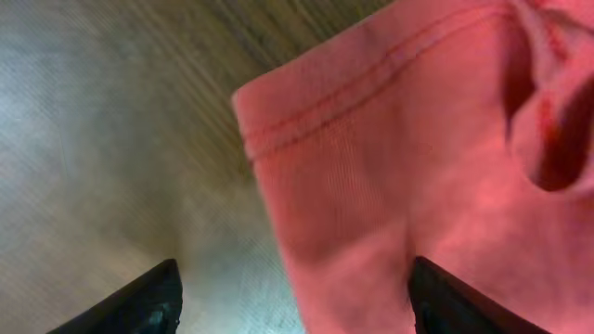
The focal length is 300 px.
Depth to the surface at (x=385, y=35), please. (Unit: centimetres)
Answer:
Roughly 9.4 cm from the viewpoint.
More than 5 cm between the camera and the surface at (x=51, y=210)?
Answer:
yes
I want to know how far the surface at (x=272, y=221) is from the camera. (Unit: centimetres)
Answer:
Depth: 10.2 cm.
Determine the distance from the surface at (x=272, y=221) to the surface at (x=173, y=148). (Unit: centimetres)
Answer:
Approximately 3.9 cm.
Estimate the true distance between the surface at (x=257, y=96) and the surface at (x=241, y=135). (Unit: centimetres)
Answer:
My estimate is 1.3 cm.
